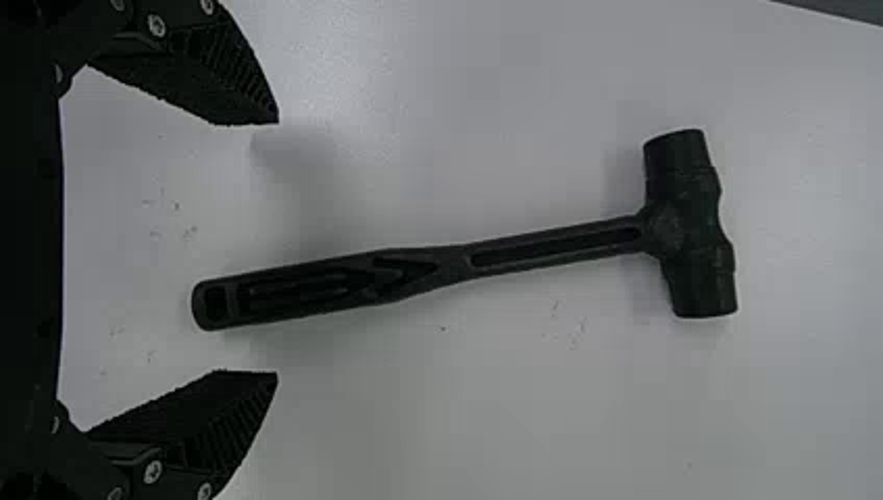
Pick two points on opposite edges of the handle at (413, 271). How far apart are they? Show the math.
Physical span ≈ 17.5 cm
Opposite edges: (192, 308), (645, 234)
Span in the image = sqrt((645 - 192)^2 + (308 - 234)^2) = 459 px
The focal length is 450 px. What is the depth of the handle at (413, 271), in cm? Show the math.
Depth = focal length * physical span / span in the image = 450 * 17.5 / 459 = 17.2 cm
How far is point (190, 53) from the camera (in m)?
0.124
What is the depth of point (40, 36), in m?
0.086
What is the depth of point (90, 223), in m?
0.190
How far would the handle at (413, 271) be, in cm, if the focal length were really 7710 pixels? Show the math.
Depth = focal length * physical span / span in the image = 7710 * 17.5 / 459 = 294.0 cm
